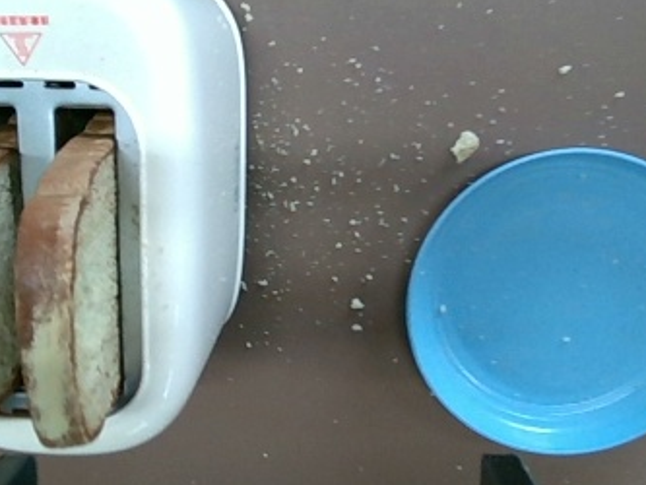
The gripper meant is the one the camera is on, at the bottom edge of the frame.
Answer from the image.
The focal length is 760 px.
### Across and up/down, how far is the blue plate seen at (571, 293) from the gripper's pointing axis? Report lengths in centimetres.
right: 17.5 cm, down: 3.2 cm

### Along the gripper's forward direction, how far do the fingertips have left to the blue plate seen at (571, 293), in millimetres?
about 308 mm

